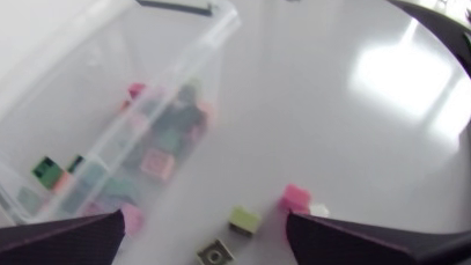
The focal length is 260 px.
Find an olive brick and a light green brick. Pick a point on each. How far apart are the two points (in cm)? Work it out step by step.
Olive brick: pixel (215, 256), depth ~ 26.6 cm
Light green brick: pixel (243, 221), depth ~ 27.1 cm
Offset across the image ~ 4.8 cm
Depth offset = 27.1 - 26.6 = 0.5 cm
Total distance = sqrt(offset across the image**2 + depth offset**2) = sqrt(4.8**2 + 0.5**2) = 4.8 cm
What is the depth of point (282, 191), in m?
0.320
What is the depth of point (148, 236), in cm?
30.0
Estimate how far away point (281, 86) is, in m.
0.421
